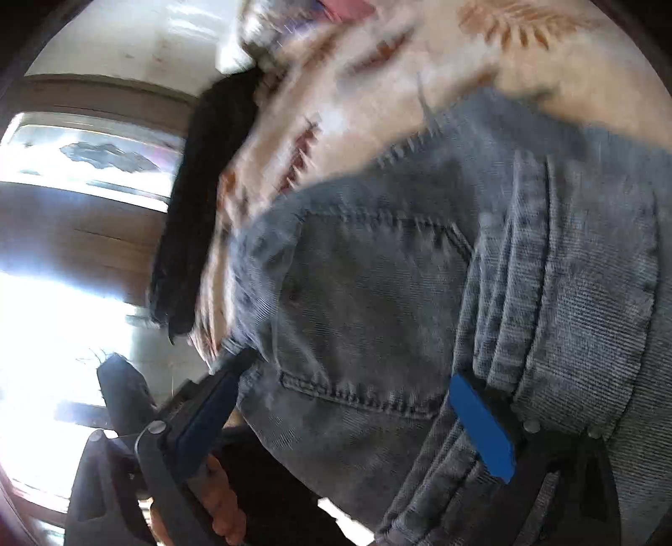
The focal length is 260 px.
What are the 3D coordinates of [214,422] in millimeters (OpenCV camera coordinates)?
(-46, 46, 78)

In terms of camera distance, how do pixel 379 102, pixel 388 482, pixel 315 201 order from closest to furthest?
pixel 388 482
pixel 315 201
pixel 379 102

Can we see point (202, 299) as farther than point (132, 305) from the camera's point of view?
No

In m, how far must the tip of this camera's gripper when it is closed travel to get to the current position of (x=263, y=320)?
0.060

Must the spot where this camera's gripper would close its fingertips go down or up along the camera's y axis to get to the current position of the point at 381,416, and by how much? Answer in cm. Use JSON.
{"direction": "down", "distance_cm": 2.1}

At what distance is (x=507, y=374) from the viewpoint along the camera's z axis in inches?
2.80

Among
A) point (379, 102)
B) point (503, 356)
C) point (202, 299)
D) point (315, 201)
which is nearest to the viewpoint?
point (503, 356)

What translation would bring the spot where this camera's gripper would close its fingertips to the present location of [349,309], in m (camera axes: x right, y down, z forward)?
(0.004, -0.030, 0.002)

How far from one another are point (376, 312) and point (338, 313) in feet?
0.069

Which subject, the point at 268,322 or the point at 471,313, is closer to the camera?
the point at 471,313

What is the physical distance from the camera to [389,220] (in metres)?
0.123

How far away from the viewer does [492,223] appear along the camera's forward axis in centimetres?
8.6

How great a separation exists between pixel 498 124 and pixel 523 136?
0.015 m

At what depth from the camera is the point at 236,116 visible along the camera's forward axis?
46.2 centimetres

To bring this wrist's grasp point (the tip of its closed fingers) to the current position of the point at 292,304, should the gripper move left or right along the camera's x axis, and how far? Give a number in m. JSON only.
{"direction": "left", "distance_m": 0.028}

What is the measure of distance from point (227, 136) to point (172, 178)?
1.982 ft

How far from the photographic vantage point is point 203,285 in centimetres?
44.6

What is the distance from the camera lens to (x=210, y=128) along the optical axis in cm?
42.0

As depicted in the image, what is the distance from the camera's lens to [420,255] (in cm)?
11.3

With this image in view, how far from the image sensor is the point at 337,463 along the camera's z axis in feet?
0.399

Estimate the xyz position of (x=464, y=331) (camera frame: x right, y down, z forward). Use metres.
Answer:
(0.048, 0.014, 0.090)

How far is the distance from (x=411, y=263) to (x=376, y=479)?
10.8 cm

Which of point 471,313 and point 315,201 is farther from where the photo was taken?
point 315,201

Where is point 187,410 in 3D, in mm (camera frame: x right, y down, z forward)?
(-52, 39, 70)

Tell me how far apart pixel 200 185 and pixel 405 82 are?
0.448m

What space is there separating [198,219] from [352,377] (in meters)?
0.484

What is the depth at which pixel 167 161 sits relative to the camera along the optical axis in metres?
0.796
